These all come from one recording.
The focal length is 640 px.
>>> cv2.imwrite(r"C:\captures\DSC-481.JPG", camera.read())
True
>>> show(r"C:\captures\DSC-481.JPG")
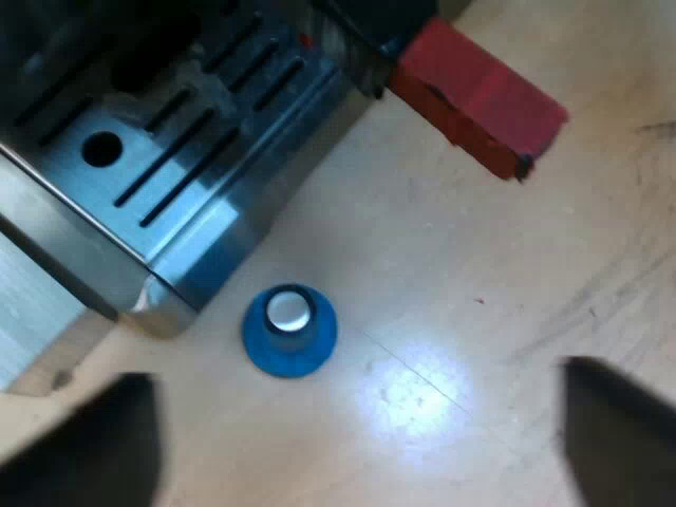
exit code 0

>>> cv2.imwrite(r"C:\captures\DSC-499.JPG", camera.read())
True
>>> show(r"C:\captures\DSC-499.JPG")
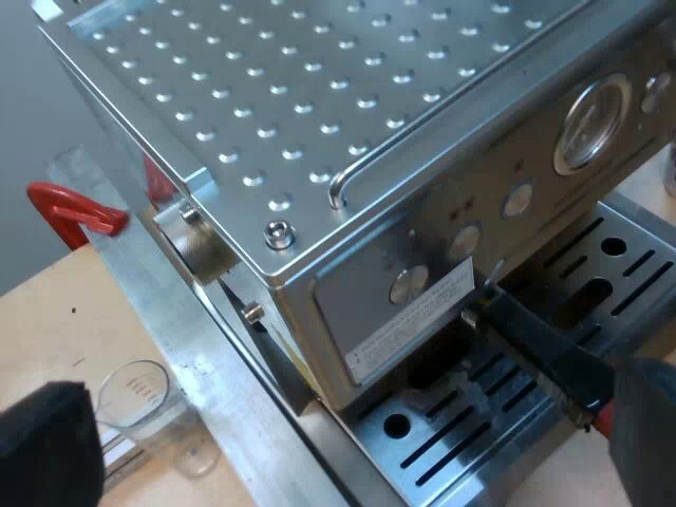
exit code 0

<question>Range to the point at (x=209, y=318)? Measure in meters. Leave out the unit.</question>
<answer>0.545</answer>
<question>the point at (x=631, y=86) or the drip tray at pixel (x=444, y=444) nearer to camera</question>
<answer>point at (x=631, y=86)</answer>
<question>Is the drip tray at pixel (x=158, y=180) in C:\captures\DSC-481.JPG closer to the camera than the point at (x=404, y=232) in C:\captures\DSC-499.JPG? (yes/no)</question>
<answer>No.</answer>
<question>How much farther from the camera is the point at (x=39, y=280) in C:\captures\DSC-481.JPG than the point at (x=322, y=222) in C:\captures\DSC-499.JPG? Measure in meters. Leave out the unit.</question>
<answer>0.083</answer>
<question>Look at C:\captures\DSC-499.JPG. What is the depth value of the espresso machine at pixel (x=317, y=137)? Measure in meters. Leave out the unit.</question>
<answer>0.236</answer>
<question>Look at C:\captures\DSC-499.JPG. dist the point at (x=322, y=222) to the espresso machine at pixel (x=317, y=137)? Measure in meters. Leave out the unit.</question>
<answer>0.041</answer>
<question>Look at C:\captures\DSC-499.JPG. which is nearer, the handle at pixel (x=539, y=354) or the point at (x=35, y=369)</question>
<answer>handle at pixel (x=539, y=354)</answer>
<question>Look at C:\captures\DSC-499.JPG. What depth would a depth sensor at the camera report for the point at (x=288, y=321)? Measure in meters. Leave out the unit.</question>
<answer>0.224</answer>
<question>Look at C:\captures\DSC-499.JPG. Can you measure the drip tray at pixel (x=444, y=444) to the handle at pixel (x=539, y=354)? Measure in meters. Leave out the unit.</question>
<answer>0.154</answer>
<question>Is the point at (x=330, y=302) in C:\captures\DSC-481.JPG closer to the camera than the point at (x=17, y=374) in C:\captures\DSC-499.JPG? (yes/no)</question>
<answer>Yes.</answer>
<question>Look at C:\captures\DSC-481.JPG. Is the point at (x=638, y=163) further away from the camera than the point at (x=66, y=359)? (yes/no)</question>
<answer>Yes.</answer>
